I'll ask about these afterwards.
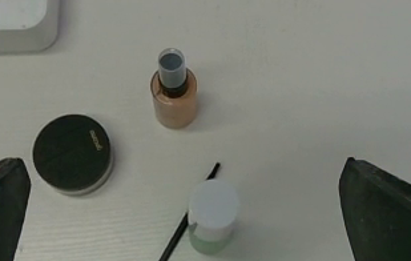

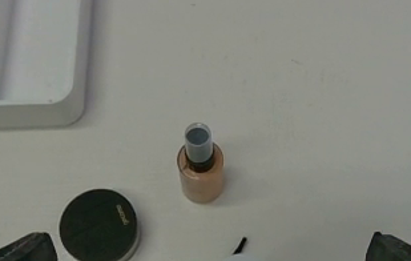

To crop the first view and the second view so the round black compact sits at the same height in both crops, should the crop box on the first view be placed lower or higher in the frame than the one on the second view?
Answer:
Higher
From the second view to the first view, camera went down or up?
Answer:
Down
